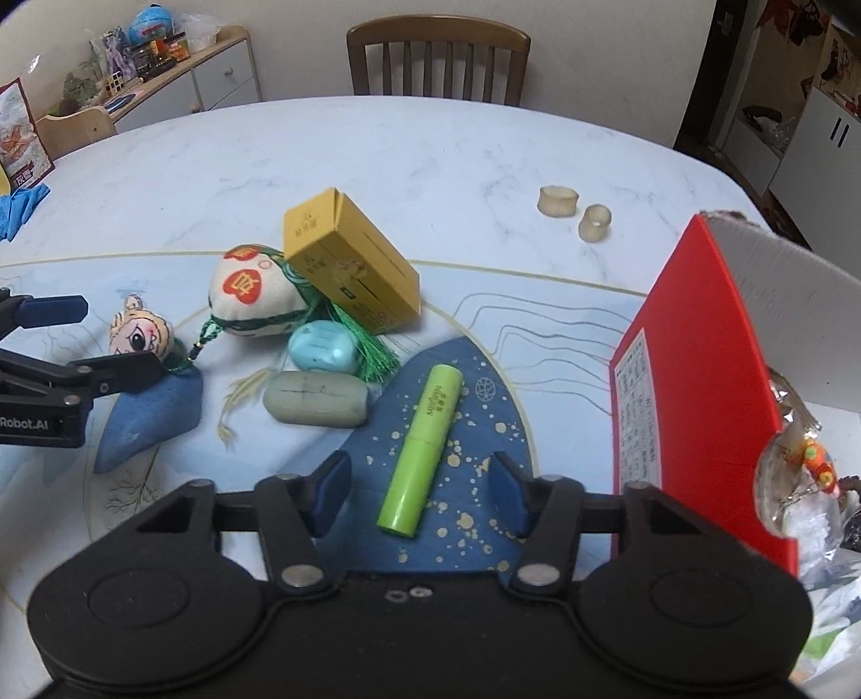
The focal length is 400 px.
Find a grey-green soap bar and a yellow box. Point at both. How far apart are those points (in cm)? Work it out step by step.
Grey-green soap bar: pixel (324, 399), depth ≈ 18.4 cm
Yellow box: pixel (333, 246), depth ≈ 16.6 cm
Offset in the image plane ≈ 6.8 cm
Depth offset = 18.4 - 16.6 = 1.8 cm
Total distance = √(offset in the image plane² + depth offset²) = √(6.8² + 1.8²) = 7.0 cm
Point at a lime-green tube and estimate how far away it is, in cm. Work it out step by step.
Position in the image: (420, 455)
Edge pixels: (403, 443), (440, 456)
Span in the image = √((440 - 403)² + (456 - 443)²) = 39 px
Physical span ≈ 1.7 cm
Depth = focal length · physical span / span in the image = 400 · 1.7 / 39 = 17.4 cm
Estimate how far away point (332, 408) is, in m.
0.184
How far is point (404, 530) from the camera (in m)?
0.154
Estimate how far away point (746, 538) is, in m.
0.074
